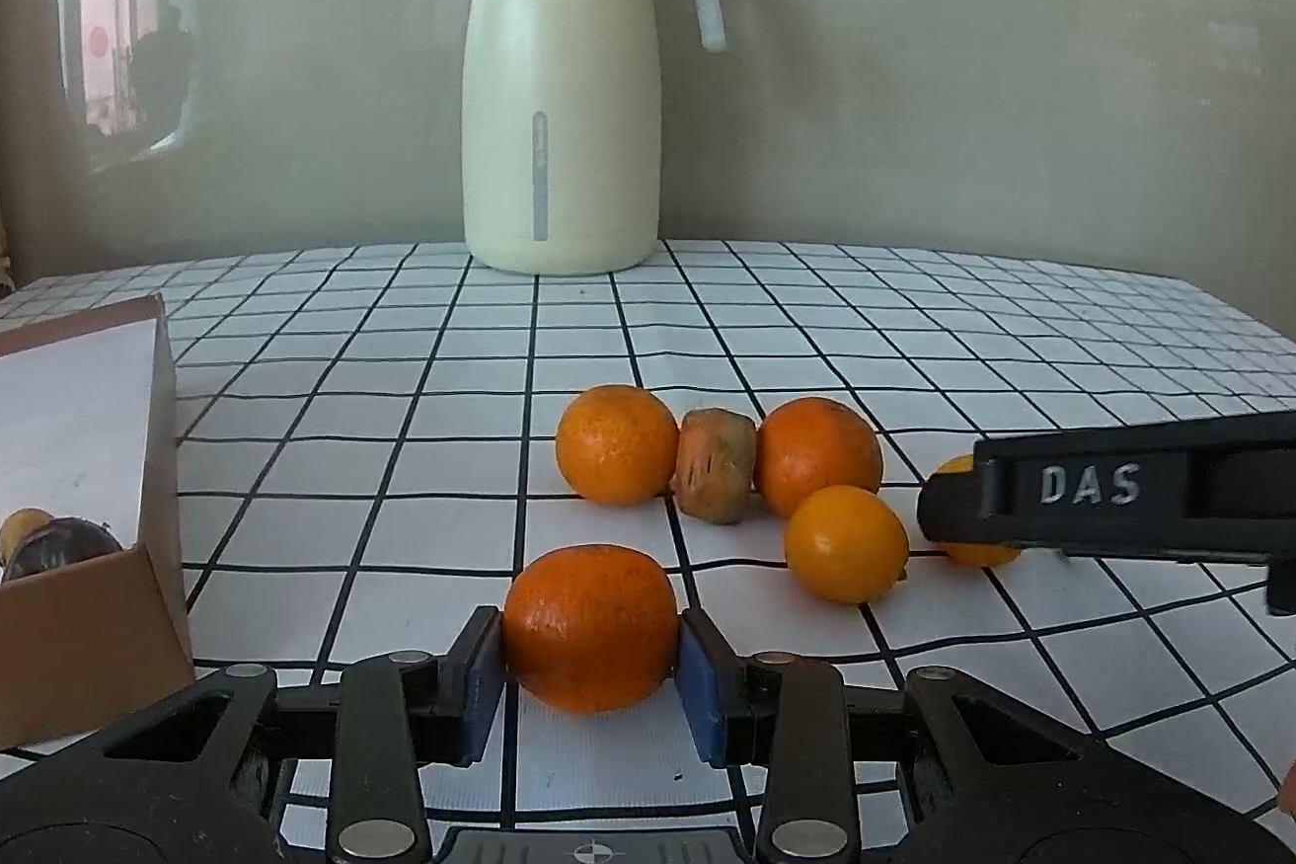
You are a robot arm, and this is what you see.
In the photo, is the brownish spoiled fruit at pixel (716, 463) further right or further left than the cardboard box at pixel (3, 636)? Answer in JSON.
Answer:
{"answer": "right"}
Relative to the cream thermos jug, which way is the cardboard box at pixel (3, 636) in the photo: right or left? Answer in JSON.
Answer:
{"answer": "left"}
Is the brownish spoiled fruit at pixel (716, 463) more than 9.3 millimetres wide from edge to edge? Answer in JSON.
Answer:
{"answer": true}
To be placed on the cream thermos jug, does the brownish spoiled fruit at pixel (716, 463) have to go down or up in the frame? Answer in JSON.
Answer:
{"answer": "up"}
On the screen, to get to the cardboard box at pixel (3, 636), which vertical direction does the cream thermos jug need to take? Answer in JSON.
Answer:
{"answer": "down"}
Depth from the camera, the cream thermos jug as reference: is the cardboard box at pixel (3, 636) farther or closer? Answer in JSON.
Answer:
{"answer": "closer"}
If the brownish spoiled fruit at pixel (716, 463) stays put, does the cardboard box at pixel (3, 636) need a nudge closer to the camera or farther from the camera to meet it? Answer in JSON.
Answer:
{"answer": "farther"}
